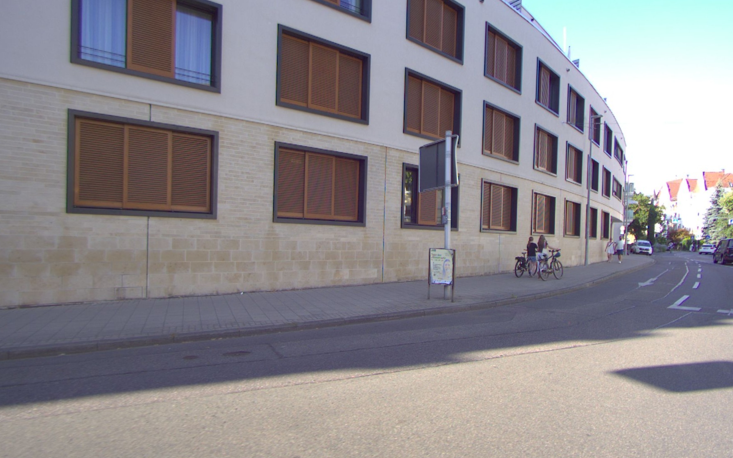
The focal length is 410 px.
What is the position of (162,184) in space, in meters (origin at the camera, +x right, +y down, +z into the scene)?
(-4.79, -0.99, 9.65)

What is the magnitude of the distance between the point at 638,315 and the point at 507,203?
10.6 meters

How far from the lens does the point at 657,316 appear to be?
8471 millimetres

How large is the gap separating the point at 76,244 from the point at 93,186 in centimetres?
126

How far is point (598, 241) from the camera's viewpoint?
98.6ft

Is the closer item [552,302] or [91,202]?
[91,202]

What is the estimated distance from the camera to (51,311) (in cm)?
723

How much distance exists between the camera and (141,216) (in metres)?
9.27

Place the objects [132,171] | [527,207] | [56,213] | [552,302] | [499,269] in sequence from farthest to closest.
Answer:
[527,207], [499,269], [552,302], [132,171], [56,213]

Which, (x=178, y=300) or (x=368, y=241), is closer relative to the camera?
(x=178, y=300)

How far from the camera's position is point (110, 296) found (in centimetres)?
879

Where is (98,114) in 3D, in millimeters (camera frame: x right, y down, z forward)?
(-5870, -2403, 9038)

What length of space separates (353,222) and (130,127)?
20.4 ft

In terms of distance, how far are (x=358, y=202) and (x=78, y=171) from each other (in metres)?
7.09

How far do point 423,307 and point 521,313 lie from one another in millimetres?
2027

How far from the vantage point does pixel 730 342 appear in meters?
6.15

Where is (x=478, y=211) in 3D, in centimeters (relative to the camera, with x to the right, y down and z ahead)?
(450, -67, 1656)

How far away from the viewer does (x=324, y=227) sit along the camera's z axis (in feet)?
39.2

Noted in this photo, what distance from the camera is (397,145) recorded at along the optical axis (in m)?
13.5

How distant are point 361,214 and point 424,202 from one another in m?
3.14

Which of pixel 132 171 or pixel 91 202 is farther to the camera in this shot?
pixel 132 171

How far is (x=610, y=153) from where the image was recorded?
110ft

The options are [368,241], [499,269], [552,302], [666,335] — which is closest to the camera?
[666,335]
